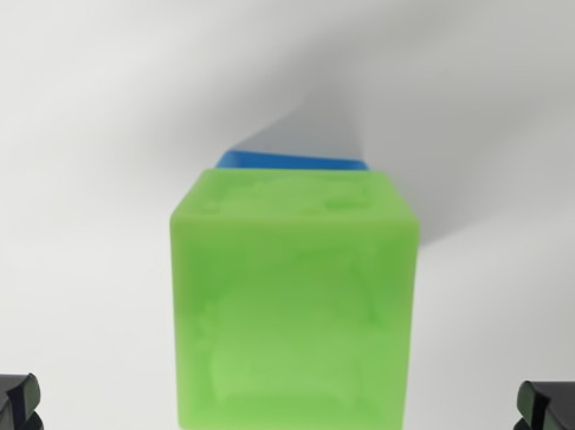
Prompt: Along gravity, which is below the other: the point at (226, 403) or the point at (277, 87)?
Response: point at (277, 87)

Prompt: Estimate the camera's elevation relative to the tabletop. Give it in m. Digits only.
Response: 0.225

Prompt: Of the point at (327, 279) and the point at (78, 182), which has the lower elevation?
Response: point at (78, 182)

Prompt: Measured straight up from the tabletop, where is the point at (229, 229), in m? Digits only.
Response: 0.106

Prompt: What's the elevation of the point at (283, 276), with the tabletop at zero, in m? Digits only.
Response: 0.105

